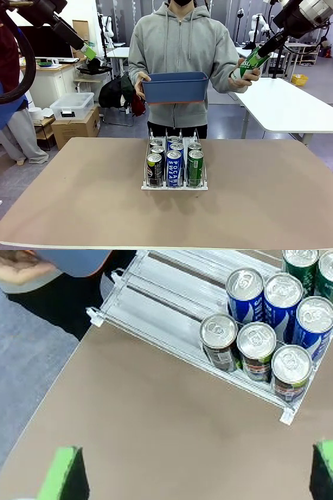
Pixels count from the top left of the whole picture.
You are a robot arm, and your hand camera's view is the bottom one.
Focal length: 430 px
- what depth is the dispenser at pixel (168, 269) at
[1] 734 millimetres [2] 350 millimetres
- 1
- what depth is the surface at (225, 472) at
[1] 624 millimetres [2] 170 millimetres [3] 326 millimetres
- 1
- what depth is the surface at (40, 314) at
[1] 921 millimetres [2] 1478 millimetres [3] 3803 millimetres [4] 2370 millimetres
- 1
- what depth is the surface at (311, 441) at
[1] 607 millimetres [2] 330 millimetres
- 1
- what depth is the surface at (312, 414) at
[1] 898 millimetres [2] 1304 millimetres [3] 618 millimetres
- 3
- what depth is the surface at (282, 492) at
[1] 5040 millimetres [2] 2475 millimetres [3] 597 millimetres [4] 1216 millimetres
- 3
